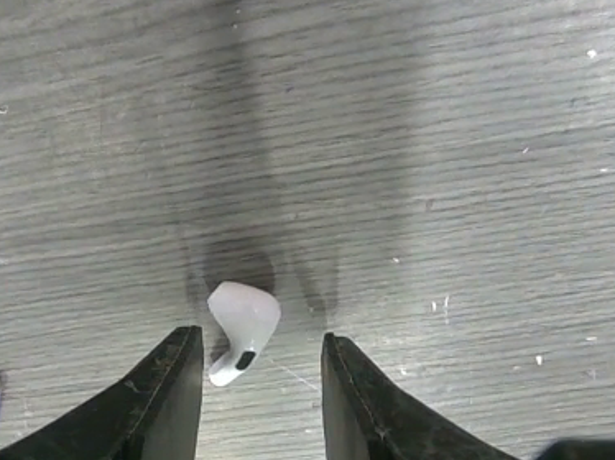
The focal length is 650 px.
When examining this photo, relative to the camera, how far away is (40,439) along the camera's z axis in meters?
0.079

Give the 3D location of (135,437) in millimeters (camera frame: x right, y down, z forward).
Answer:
(-22, 27, 81)

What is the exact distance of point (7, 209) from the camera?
0.135 m

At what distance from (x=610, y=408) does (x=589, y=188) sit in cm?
7.2

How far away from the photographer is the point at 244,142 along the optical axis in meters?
0.130

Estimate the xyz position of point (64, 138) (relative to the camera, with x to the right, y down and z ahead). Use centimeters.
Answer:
(-4.9, -1.8, 12.7)

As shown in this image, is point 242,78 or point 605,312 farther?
point 605,312

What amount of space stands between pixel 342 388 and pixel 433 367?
0.065 m

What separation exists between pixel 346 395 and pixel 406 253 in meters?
0.051

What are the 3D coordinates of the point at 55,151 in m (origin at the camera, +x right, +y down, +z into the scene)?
(-0.051, -0.016, 0.129)

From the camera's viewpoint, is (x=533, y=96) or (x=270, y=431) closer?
(x=533, y=96)

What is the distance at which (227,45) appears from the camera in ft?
0.393

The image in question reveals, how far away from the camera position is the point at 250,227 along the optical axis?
14.1 cm

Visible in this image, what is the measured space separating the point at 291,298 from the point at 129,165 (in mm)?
49

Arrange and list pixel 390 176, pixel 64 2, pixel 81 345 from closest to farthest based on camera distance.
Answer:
pixel 64 2, pixel 390 176, pixel 81 345

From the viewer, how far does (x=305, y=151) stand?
132 millimetres

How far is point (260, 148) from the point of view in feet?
0.430

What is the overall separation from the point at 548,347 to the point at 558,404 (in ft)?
0.074

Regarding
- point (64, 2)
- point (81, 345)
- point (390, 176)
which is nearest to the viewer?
point (64, 2)

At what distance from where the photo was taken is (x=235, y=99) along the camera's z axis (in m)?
0.125

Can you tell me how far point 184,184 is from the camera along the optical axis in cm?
13.5

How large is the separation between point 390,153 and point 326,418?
5.6 cm

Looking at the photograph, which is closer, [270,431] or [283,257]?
[283,257]
